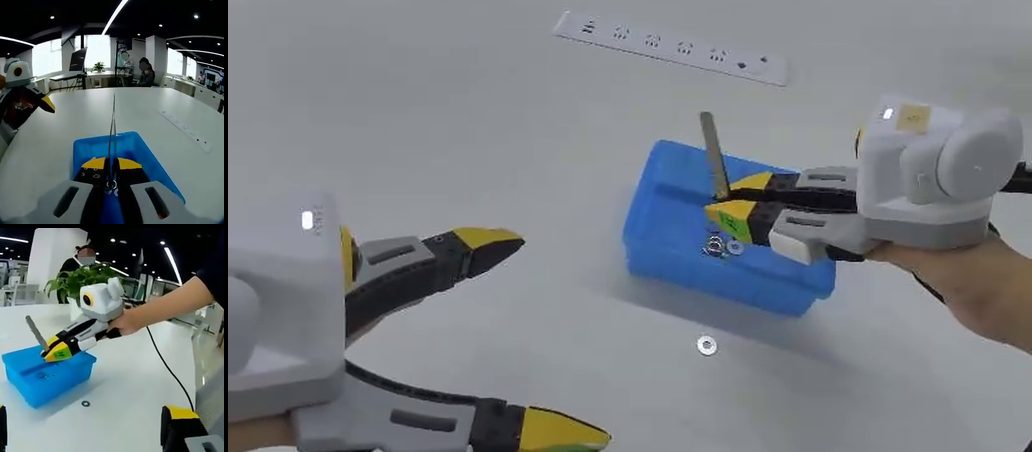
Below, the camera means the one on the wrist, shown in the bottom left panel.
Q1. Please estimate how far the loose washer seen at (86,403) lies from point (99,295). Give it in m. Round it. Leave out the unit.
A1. 0.20

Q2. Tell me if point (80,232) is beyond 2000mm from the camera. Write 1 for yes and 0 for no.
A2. 1

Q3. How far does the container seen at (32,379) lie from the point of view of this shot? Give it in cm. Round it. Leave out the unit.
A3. 26

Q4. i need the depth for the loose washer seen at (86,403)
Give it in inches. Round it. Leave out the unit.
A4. 10

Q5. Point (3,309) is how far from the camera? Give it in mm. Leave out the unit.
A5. 776

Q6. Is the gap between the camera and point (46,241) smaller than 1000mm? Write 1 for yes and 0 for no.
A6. 0

